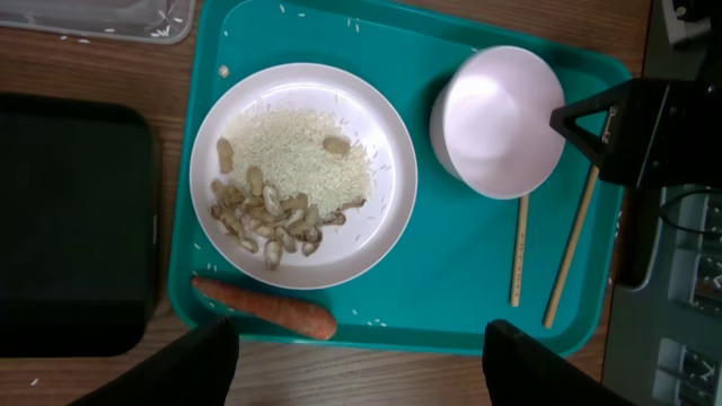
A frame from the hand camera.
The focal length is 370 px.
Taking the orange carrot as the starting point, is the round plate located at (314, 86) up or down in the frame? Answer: Up.
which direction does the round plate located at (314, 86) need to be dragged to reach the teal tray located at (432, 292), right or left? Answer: Right.
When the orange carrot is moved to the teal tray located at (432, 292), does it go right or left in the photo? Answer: Right.
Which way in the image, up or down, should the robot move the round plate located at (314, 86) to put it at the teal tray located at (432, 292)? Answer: Down.
